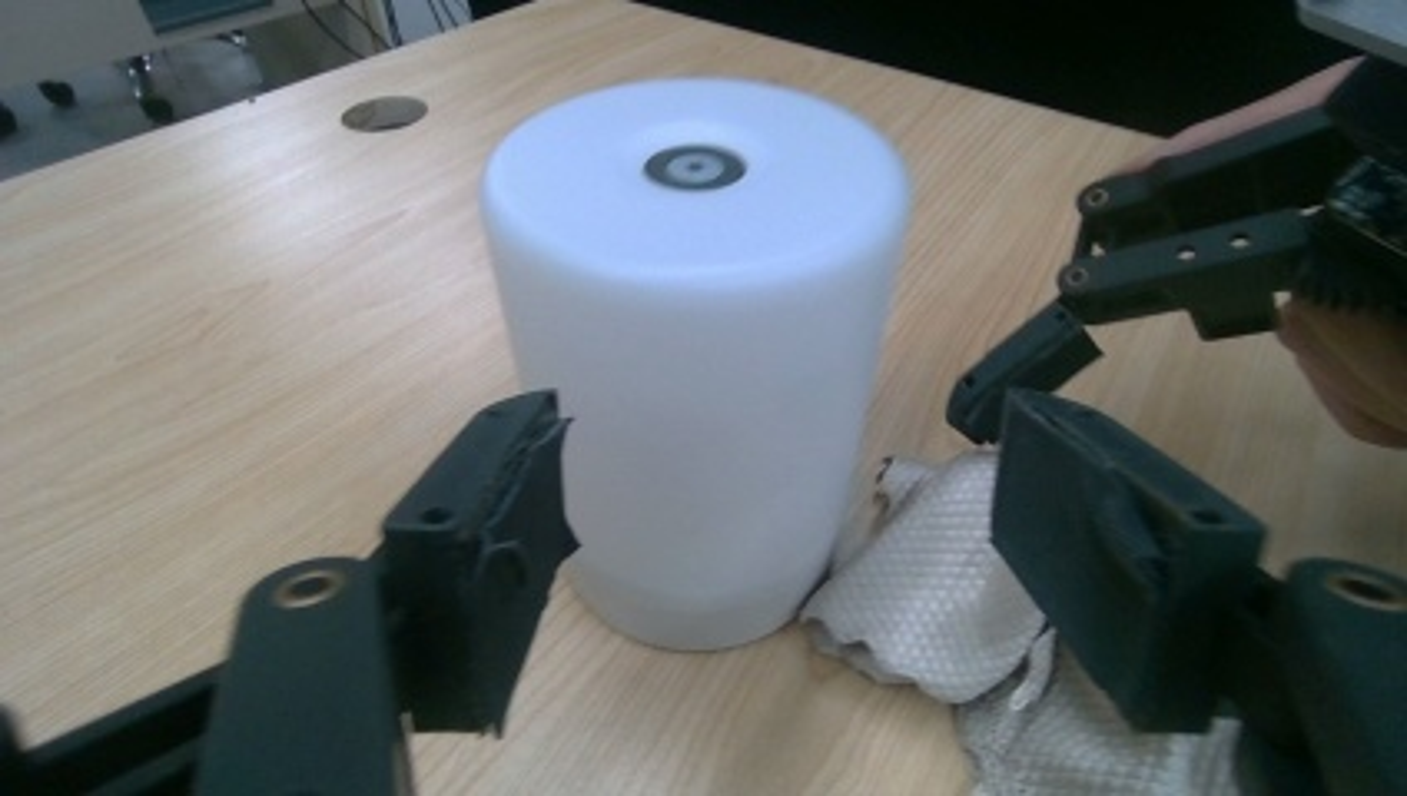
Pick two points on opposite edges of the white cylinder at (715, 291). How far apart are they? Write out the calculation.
True span: about 13.6 cm
Edges: (669, 82), (787, 617)
Apparent span = sqrt((787 - 669)^2 + (617 - 82)^2) = 548 px
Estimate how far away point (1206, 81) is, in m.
0.56
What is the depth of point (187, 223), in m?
0.34
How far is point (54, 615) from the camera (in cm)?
20.0
